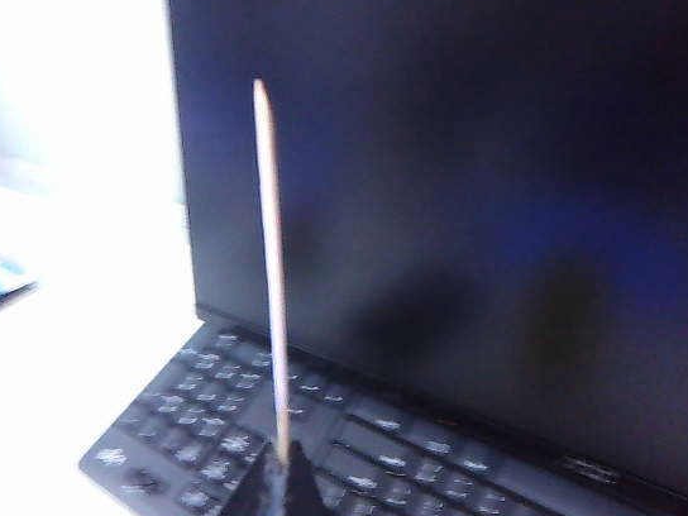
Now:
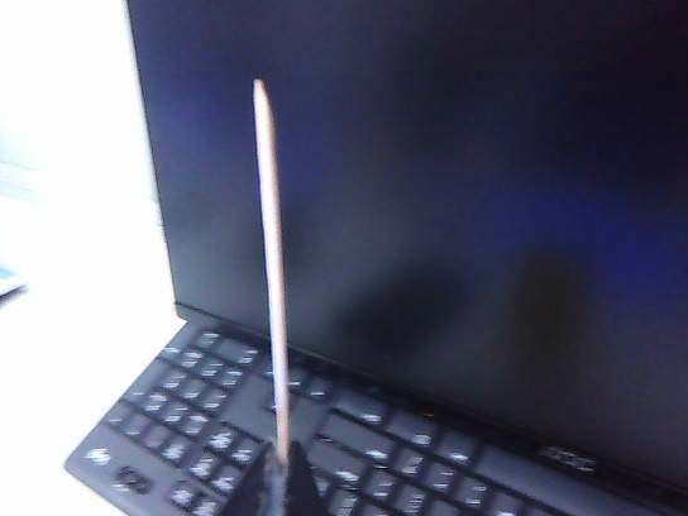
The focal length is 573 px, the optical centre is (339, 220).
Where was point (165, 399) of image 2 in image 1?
[180, 400]
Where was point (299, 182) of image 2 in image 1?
[330, 185]
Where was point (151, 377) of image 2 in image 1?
[166, 378]
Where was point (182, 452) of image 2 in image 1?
[197, 454]
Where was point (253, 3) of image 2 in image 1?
[295, 6]
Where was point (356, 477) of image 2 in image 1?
[375, 484]
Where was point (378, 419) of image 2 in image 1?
[398, 426]
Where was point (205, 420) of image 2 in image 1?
[220, 423]
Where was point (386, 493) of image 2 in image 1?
[405, 502]
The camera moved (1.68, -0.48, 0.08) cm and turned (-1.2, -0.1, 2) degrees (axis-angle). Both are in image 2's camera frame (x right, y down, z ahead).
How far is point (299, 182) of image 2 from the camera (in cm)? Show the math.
Same point in image 1: (330, 185)
Lens distortion: small
Corrected for the turn = (330, 185) rotated by (1.2, 0.1, -2) degrees = (330, 173)
Parallax in x = 330 - 299 = 31 px
Pixels from centre = 330 - 339 = -9 px
Depth = (focal length * move right - pixels from centre * move ahead) / parallax = (573 * 1.68 - (-9) * 0.08) / 31 = (962.64 - (-0.72)) / 31 = 963.36 / 31 = 31.1 cm
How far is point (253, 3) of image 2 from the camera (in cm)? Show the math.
Same point in image 1: (295, 6)
Lens distortion: small
Corrected for the turn = (295, 6) rotated by (1.2, 0.1, -2) degrees = (288, -6)
Parallax in x = 288 - 253 = 35 px
Pixels from centre = 288 - 339 = -51 px
Depth = (focal length * move right - pixels from centre * move ahead) / parallax = (573 * 1.68 - (-51) * 0.08) / 35 = (962.64 - (-4.08)) / 35 = 966.72 / 35 = 27.6 cm
